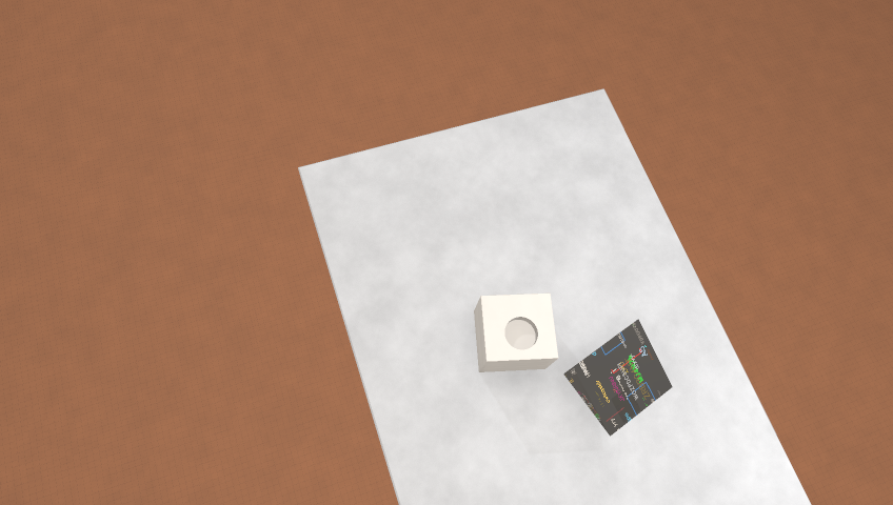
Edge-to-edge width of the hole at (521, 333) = 0.043 m
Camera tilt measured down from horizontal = 69 degrees
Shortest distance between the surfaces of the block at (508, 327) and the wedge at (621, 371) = 0.025 m
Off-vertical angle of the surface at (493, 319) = 90 degrees
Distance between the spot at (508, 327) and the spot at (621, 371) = 0.166 m
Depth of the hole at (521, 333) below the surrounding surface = 0.014 m
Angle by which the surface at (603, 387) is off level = 27 degrees
